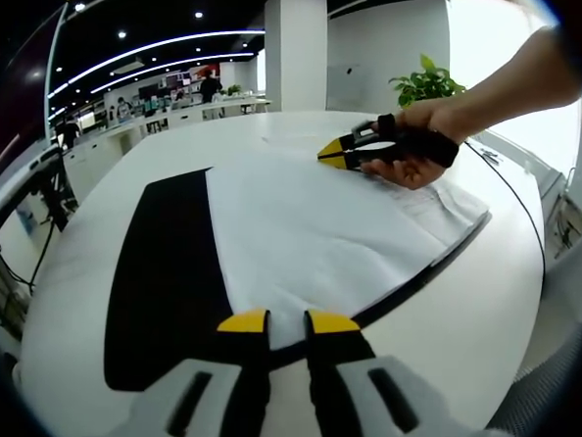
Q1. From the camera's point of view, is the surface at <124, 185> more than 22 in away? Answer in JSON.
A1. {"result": false}

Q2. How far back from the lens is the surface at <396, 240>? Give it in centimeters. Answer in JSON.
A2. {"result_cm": 16.8}

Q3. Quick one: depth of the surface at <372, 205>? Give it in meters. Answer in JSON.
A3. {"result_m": 0.214}

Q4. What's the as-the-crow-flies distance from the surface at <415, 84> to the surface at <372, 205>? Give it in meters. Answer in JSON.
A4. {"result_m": 0.838}

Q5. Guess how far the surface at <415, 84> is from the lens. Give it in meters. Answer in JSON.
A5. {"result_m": 0.632}

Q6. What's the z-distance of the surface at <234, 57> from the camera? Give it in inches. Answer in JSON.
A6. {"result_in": 192.9}

